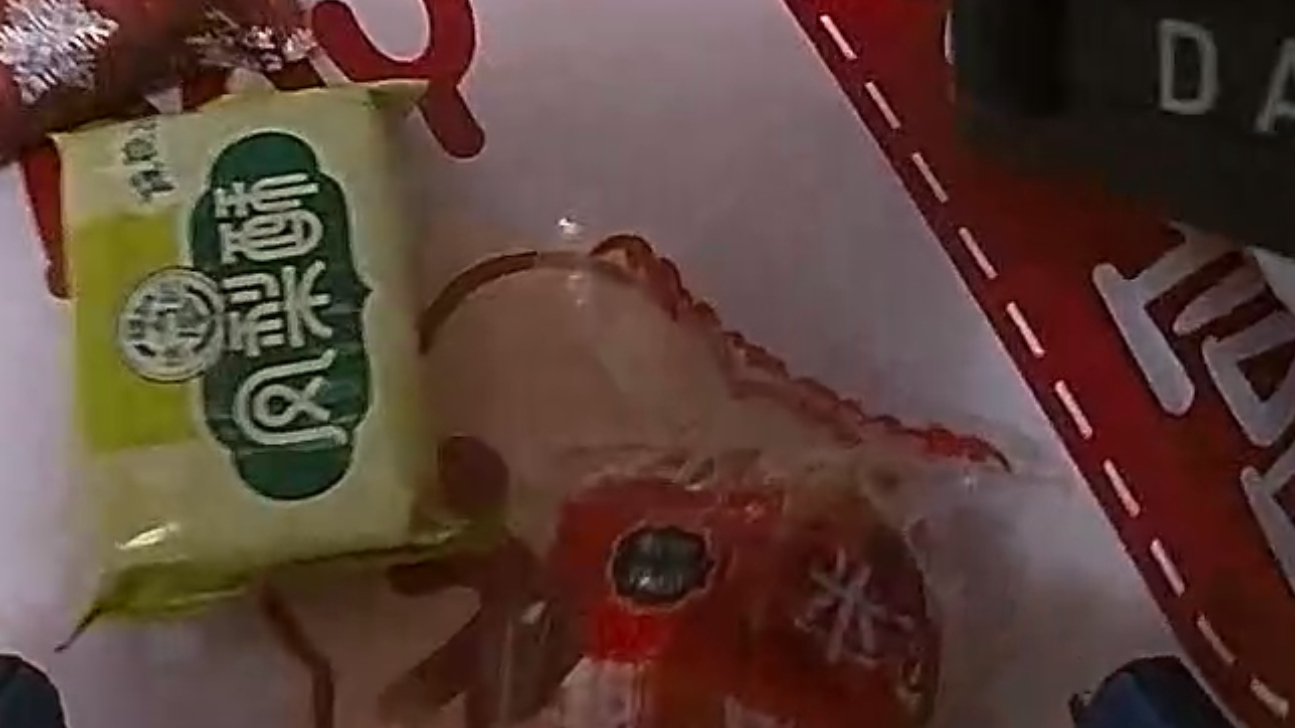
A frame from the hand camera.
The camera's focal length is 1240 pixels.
For grasp planning: is the width of the green packet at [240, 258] more than 8 centimetres?
[A] No
[B] Yes
-> A
Without touching the camera, which way should the green packet be moved sideways so that it's centred horizontally in the frame?
[A] left
[B] right
-> B
